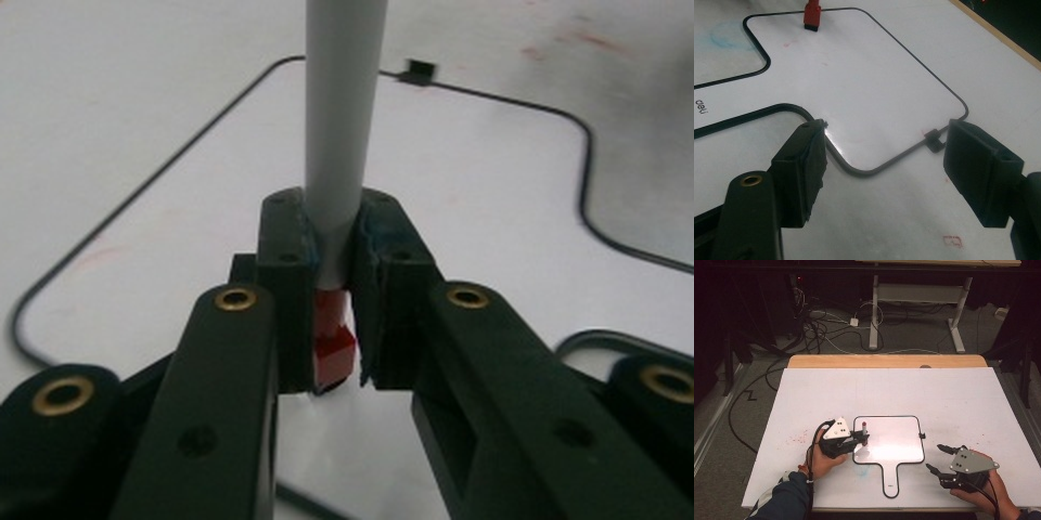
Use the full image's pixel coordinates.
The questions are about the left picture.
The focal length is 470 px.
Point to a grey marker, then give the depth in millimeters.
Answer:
[339, 120], 82 millimeters

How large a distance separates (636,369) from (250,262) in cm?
6.5

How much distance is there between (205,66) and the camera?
25.8cm

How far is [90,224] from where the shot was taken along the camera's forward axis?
0.567ft

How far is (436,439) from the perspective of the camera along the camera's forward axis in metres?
0.078

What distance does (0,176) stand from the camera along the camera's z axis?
0.188m

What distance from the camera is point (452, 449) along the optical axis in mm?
74

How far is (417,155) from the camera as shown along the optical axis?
8.13 inches

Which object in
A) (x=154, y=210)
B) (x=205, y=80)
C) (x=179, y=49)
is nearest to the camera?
(x=154, y=210)

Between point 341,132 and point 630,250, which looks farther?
point 630,250

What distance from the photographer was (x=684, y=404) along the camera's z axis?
6.0 cm

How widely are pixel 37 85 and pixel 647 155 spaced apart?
0.991 feet

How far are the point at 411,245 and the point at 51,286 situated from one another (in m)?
0.126

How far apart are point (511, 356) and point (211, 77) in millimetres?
237

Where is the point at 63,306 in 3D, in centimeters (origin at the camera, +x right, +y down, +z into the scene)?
(-9.1, 1.5, 14.3)

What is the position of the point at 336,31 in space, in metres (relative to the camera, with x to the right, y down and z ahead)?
(-0.002, -0.035, 0.072)

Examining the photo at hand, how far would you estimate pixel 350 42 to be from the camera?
73mm

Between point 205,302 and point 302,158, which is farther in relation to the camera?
point 302,158
